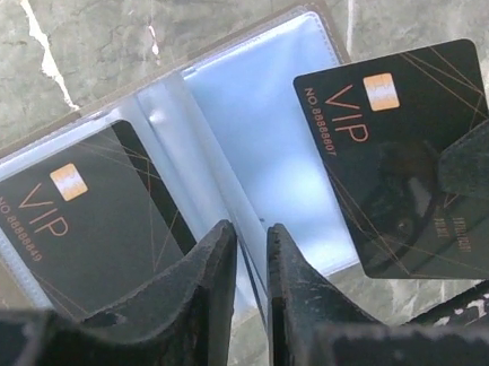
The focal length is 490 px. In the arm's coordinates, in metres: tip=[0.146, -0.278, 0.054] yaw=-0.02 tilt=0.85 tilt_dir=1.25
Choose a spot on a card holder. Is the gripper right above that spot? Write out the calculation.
Card holder: pixel (260, 87)
Where the gripper would land: (220, 209)
Gap right in the picture ≈ 0.015 m
Gap up in the picture ≈ 0.046 m
Picture right, in the arm's axes = (cos(yaw), sin(yaw)) = (cos(-0.02), sin(-0.02)) = (1.000, -0.020)
Picture up, in the arm's axes = (-sin(yaw), cos(yaw)) = (0.020, 1.000)
Move = gap right × picture right + gap up × picture up = 0.015 × (1.000, -0.020) + 0.046 × (0.020, 1.000) = (0.016, 0.046) m
New position = tip + move = (0.146, -0.278) + (0.016, 0.046) = (0.162, -0.232) m
Length of the move = √(0.016² + 0.046²) = 0.049 m
Lined up (within 0.02 m)? 0.049 ≥ 0.02, so no
